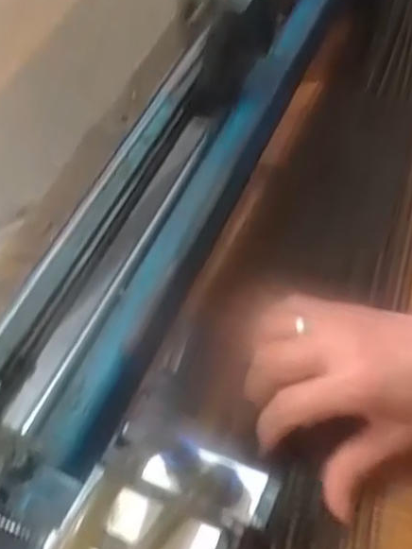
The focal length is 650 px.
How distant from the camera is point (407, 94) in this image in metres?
0.706

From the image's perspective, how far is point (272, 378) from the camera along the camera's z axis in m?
0.366

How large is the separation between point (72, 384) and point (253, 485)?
122 mm

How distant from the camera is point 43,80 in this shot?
2.000ft

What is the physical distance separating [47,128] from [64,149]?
25mm

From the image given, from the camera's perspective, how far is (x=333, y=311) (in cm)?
39.1

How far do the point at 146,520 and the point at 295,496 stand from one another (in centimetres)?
16.1

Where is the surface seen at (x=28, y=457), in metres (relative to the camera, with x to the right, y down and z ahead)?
(-0.085, 0.088, 0.317)

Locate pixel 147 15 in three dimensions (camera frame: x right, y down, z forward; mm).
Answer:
(-72, -323, 818)

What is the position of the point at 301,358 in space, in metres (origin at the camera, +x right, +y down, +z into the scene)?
(0.053, 0.047, 0.362)

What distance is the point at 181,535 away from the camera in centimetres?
22.8

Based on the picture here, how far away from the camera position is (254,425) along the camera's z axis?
0.372 m

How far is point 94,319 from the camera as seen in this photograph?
0.367m

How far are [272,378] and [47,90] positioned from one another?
1.267 ft

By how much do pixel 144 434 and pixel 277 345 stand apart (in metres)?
0.107

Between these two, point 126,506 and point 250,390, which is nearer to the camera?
point 126,506

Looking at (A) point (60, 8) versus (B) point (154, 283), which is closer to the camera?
(B) point (154, 283)

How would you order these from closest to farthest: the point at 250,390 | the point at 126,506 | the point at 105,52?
the point at 126,506 → the point at 250,390 → the point at 105,52

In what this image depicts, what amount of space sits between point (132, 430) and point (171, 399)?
0.082 ft

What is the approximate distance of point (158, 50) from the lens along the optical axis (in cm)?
47.8

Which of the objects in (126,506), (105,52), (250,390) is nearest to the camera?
(126,506)

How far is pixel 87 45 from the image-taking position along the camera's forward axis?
2.782 ft
